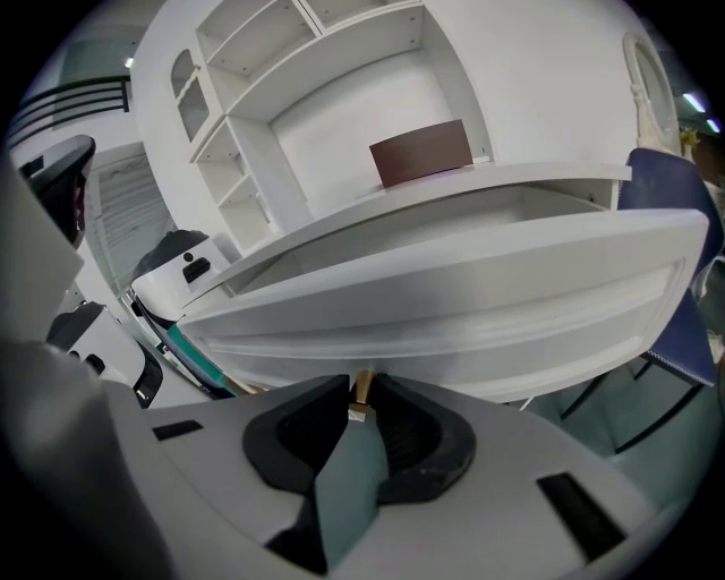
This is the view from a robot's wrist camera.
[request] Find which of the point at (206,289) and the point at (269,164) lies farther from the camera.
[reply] The point at (269,164)
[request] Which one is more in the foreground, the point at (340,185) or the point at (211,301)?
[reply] The point at (211,301)
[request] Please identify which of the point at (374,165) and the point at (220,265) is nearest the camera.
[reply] The point at (374,165)
